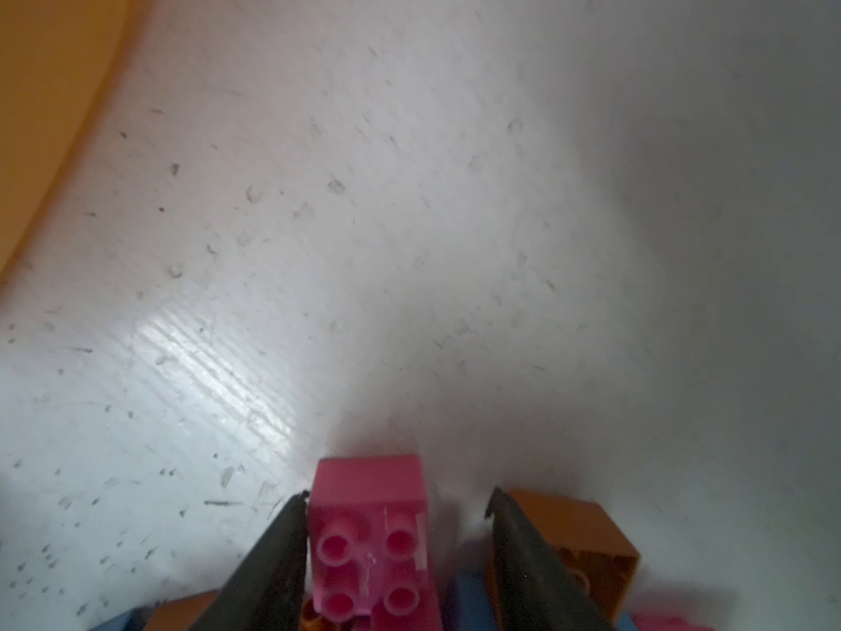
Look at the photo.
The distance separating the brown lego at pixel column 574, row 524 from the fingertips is 51 millimeters.
